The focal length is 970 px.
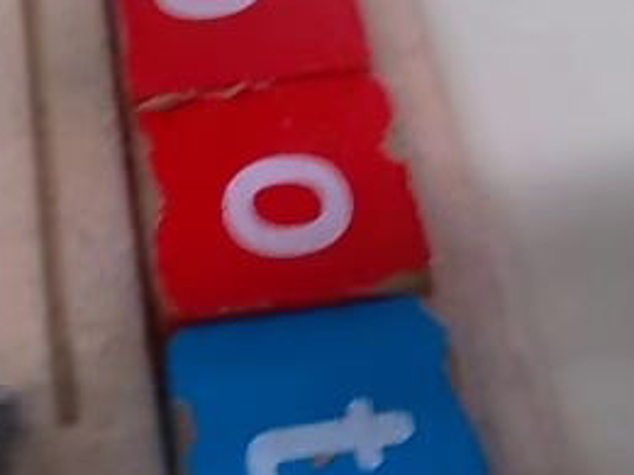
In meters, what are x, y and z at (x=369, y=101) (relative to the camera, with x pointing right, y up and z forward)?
(0.006, 0.016, 0.118)

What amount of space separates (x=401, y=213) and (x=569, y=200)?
27 millimetres

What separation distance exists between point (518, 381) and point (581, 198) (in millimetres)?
28

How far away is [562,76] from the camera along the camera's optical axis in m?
0.14

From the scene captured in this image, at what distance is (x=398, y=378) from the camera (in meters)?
0.10

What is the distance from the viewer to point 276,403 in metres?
0.10

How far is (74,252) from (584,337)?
0.198 ft

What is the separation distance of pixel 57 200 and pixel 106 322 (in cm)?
1.8

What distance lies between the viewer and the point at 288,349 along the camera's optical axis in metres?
0.10

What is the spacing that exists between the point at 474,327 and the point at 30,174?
5.6 cm

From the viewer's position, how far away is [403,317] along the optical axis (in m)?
0.10

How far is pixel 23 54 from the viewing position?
0.13 m

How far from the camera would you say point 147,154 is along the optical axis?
0.11 m

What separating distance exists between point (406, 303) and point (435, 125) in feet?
0.11

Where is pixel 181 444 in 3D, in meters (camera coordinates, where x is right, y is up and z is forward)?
(-0.013, -0.021, 0.094)

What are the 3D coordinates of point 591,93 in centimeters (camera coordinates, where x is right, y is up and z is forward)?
(3.7, 1.9, 13.5)

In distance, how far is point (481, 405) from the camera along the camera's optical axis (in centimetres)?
10.7

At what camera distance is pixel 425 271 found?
106mm
